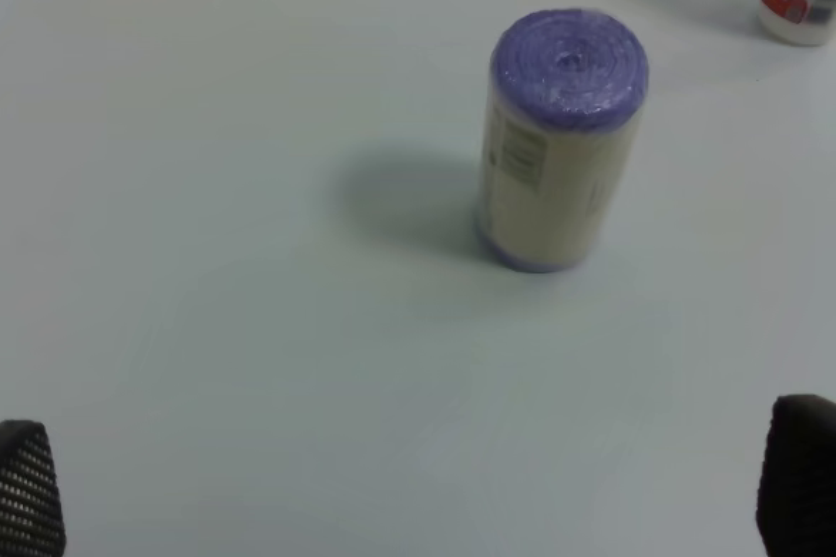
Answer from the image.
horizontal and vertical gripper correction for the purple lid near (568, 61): right by 73mm; up by 10mm
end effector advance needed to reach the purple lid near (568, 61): 254mm
